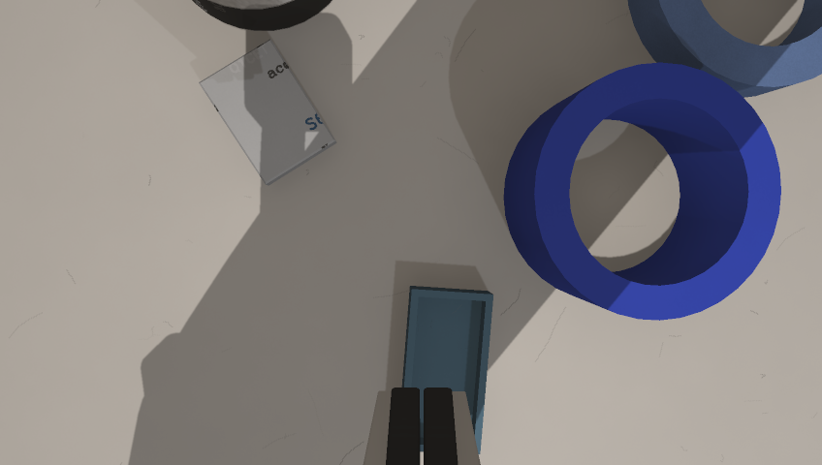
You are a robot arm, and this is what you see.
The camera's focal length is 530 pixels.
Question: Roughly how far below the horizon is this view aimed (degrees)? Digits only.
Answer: 85

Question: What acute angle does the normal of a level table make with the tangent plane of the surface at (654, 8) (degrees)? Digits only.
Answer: 0

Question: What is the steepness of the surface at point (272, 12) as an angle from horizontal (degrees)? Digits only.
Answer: 90

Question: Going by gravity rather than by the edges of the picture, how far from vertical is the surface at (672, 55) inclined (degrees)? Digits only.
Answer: 0

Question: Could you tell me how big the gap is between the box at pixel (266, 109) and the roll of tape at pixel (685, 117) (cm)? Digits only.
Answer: 8

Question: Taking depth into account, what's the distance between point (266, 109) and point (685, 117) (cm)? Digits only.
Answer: 18

